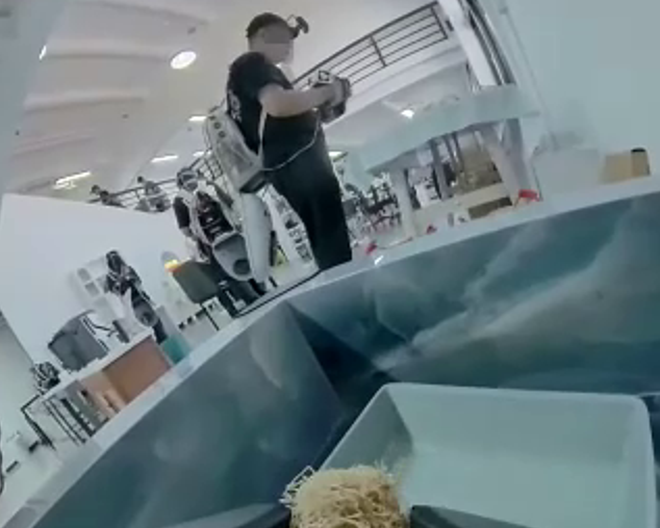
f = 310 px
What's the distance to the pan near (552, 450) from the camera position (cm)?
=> 12.3 cm
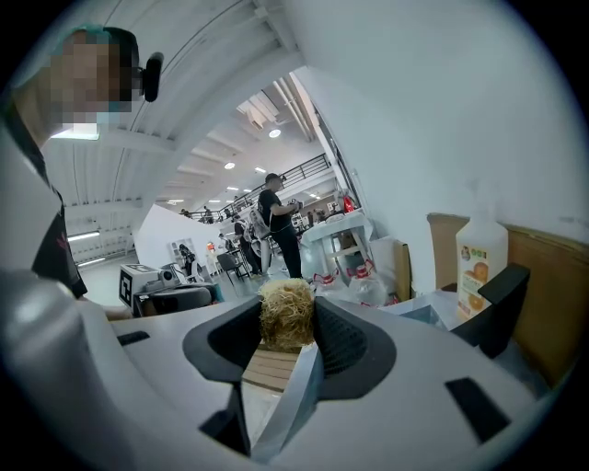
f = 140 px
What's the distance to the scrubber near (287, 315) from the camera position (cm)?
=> 9.5 cm
